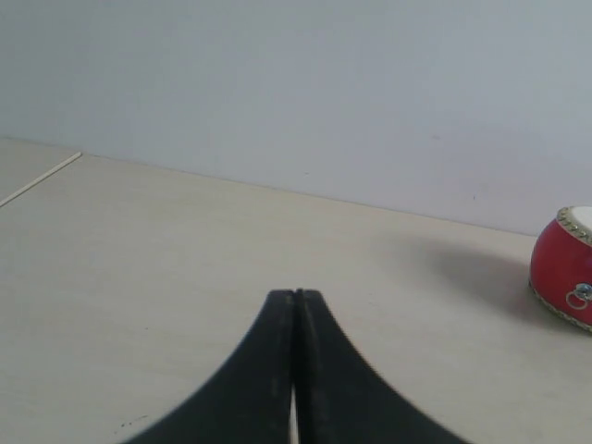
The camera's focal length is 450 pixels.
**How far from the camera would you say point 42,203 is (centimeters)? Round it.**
around 56 centimeters

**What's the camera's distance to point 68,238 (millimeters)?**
around 502 millimeters

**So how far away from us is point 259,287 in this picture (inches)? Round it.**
around 19 inches

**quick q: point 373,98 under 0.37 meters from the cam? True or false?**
false

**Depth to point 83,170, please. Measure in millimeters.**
around 658 millimeters

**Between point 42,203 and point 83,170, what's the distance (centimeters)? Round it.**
around 11 centimeters

